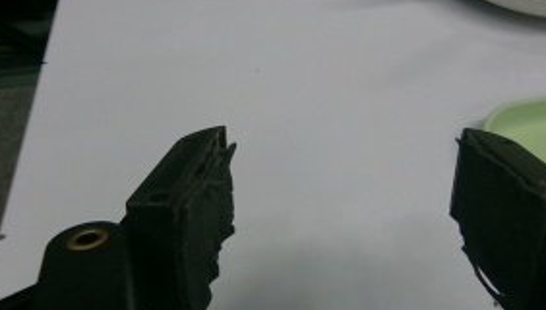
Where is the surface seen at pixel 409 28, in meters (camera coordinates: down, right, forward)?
(-0.088, 0.095, 0.283)

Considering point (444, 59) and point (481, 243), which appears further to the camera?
point (444, 59)

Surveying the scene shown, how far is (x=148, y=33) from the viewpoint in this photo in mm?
284

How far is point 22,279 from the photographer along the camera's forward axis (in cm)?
17.0

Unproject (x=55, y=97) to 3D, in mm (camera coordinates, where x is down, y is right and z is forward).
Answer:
(-32, -121, 241)

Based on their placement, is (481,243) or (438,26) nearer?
(481,243)

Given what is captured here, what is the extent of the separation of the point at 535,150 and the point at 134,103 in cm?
21.2

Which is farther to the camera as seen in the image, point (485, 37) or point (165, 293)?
point (485, 37)

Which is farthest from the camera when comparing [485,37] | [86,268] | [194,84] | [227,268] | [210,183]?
[485,37]

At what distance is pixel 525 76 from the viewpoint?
0.247 meters

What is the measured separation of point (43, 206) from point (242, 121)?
100mm

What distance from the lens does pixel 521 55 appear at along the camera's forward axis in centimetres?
26.1

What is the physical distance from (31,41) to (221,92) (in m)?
1.239

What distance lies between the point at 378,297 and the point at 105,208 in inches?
4.82

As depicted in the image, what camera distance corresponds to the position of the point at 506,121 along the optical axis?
207 mm

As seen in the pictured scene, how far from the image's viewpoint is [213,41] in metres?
0.276

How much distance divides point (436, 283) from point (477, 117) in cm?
10.7

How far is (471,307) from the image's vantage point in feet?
0.511

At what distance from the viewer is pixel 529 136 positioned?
205 millimetres

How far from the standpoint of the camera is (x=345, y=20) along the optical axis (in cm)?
29.2

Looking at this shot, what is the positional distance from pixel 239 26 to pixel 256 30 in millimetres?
13

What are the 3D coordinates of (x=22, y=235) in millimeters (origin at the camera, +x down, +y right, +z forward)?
(34, -105, 183)

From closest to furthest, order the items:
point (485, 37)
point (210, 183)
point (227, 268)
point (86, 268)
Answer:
1. point (86, 268)
2. point (210, 183)
3. point (227, 268)
4. point (485, 37)
